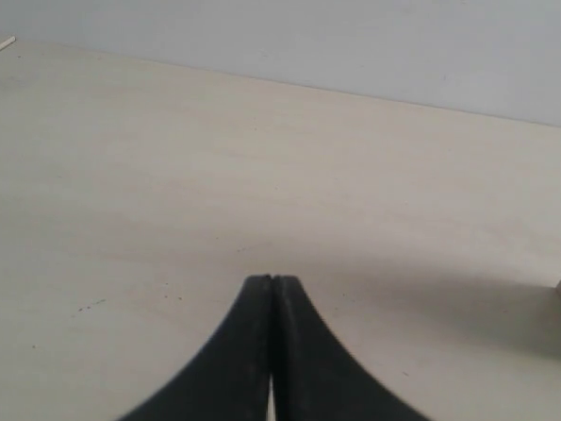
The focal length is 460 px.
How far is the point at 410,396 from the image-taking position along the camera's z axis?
0.304 meters

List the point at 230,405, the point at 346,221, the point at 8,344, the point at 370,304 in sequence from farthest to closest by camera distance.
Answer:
the point at 346,221 > the point at 370,304 > the point at 8,344 > the point at 230,405

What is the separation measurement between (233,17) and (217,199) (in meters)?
0.305

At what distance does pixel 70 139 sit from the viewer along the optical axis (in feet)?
1.532

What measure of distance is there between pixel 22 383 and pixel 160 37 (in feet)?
1.620

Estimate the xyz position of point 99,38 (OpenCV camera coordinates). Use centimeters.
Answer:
(-25.2, -24.0, 63.6)

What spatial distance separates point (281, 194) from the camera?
1.473 feet

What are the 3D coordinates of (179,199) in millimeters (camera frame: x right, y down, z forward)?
(-91, -10, 419)

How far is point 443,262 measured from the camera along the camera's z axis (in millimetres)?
410

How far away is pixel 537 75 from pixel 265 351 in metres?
0.685

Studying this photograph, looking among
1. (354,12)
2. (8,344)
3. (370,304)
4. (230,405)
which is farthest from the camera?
(354,12)

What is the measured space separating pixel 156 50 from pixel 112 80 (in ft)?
0.302

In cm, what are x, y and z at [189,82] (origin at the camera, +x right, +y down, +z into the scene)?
(-12.1, -17.1, 61.3)

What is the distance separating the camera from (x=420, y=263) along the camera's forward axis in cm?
40.4

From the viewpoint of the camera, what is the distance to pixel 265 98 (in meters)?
0.612

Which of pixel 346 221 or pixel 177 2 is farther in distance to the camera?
pixel 177 2

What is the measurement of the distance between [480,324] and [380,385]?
32.2cm

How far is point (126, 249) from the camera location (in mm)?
362

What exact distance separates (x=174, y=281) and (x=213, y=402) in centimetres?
28.7

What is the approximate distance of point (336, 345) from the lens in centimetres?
8.6

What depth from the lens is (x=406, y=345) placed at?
334 millimetres

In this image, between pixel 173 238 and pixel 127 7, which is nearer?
pixel 173 238

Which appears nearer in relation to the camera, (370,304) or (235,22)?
(370,304)
